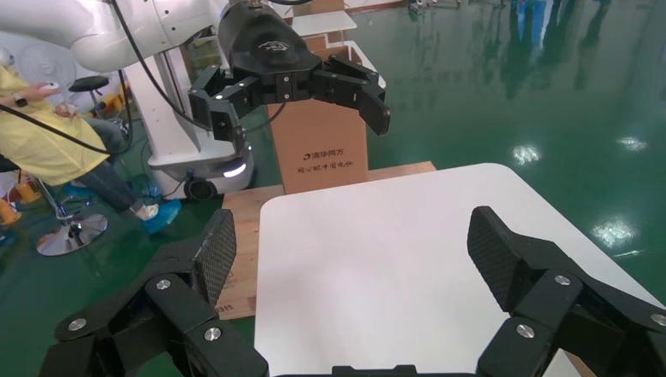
(1) What's the distance from my viewpoint to the spot at <239, 361>?
Solution: Close to 7.4 centimetres.
(2) I'm trying to figure out if the spot at <160, 292> or the spot at <396, 206> is closer to the camera. Which?
Solution: I'd say the spot at <160, 292>.
(3) Measure the spot at <239, 361> to the spot at <396, 206>, straight line.
Solution: Best guess: 73.0 centimetres.
(4) camera to the spot at <636, 306> distance pls
Solution: About 9.0 centimetres from the camera.
(5) Which one is closer up, the spot at <296, 247> or the spot at <622, 336>?
Solution: The spot at <622, 336> is in front.
(6) need distance the spot at <636, 306> to the spot at <394, 217>
Solution: About 67.4 centimetres apart.
